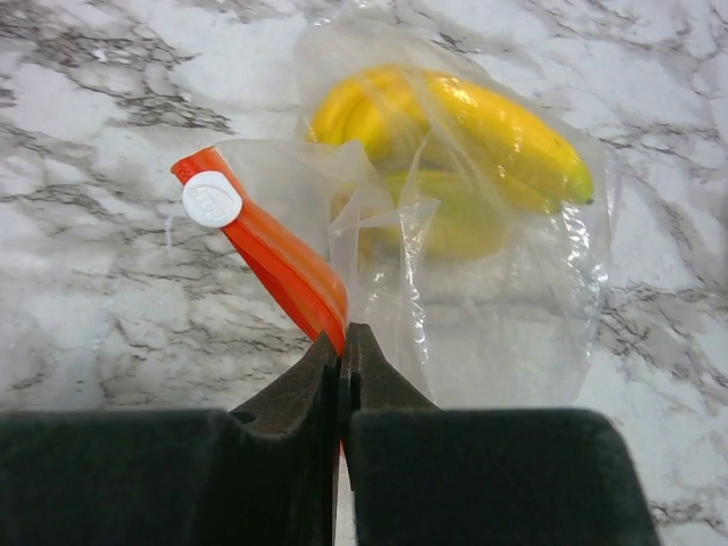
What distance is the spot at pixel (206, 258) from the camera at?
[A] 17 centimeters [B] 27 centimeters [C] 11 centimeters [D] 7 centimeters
B
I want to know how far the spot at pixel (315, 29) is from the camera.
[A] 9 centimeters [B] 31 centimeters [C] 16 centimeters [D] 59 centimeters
B
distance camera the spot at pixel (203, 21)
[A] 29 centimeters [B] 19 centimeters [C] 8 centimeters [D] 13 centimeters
A
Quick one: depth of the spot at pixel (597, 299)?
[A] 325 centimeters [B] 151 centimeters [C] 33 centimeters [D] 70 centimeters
C
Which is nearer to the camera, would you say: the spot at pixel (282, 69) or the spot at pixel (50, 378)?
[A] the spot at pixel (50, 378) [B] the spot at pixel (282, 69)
A
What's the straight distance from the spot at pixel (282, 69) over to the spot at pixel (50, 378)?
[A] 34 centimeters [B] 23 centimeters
B
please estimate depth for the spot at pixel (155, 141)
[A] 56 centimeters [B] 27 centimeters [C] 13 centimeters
B
